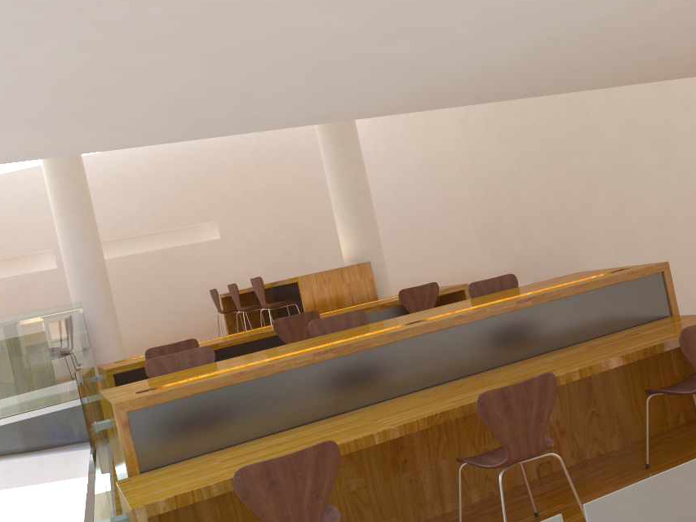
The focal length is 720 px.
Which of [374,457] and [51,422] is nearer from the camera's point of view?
[374,457]

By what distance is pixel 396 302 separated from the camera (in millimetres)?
6214

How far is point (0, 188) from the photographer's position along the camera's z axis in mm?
9110

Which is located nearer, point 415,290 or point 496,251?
point 415,290

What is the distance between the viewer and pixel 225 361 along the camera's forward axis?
382 cm

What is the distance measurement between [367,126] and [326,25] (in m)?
9.64

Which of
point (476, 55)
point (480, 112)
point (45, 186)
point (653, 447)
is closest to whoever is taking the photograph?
point (476, 55)

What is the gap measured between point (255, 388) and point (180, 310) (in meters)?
6.89

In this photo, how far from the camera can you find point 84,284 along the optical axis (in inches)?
300

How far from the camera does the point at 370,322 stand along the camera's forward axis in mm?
6898

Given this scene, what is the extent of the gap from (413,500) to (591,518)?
201cm

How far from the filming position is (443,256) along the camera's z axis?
30.1 ft

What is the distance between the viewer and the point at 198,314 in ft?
32.6

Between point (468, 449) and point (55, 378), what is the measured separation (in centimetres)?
367

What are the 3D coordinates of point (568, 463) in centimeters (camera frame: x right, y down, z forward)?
(116, 107, 381)

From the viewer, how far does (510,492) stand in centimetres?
361

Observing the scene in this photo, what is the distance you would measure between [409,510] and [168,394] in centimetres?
128

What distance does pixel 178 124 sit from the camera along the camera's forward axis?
1184 millimetres

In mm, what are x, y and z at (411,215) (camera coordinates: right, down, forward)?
(849, -603, 9710)

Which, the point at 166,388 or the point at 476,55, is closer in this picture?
the point at 476,55

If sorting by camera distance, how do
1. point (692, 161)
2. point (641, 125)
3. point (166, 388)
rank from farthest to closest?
point (641, 125) → point (692, 161) → point (166, 388)

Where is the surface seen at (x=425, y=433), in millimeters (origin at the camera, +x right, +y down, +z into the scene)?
(375, 836, 3493)

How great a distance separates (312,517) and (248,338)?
327cm
